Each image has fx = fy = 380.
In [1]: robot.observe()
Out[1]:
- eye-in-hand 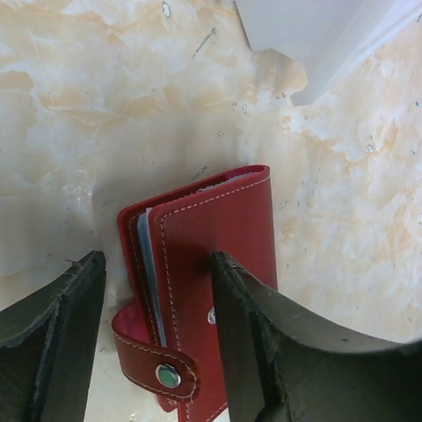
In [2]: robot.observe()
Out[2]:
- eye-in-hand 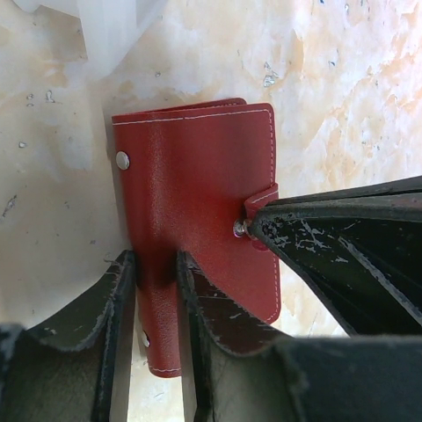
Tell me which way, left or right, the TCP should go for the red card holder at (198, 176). right
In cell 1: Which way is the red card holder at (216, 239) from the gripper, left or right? right
